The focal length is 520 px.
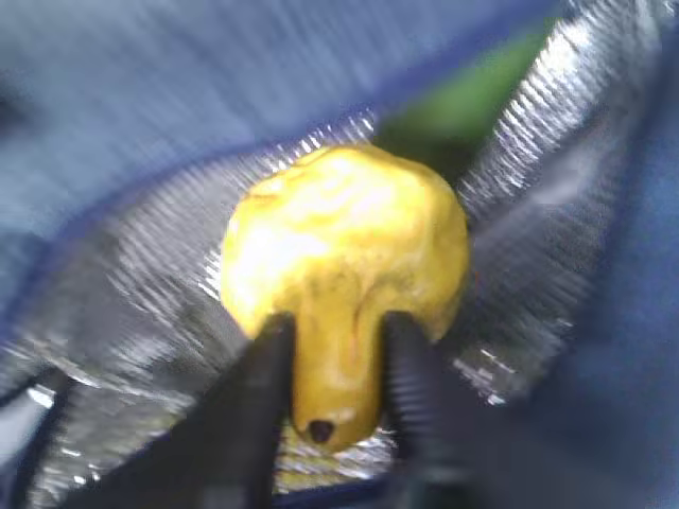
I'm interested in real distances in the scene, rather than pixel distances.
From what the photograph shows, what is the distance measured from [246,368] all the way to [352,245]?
1.45 inches

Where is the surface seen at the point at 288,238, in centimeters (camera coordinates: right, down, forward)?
(-1.2, 0.1, 11.8)

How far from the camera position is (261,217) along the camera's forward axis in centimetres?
12.3

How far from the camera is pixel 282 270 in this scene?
4.57 inches

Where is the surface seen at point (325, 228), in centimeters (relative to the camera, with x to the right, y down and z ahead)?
(-0.4, -0.2, 11.6)

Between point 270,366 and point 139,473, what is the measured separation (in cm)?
3.2

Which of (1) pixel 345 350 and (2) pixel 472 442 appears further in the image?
(1) pixel 345 350

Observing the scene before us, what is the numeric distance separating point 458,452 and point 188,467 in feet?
0.11

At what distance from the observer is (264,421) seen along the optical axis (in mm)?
82

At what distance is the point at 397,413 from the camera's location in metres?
0.10

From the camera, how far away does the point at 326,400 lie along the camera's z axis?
0.10m

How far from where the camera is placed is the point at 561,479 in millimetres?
61

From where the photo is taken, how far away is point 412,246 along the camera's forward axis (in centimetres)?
11.6

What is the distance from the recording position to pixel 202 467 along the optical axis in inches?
2.48

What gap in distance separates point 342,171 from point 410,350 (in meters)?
0.05

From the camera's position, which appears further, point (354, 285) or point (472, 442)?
point (354, 285)

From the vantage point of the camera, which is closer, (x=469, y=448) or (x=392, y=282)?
(x=469, y=448)

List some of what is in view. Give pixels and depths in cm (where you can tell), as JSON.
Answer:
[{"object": "cucumber", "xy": [467, 101]}, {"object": "pear", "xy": [345, 256], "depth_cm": 11.3}]
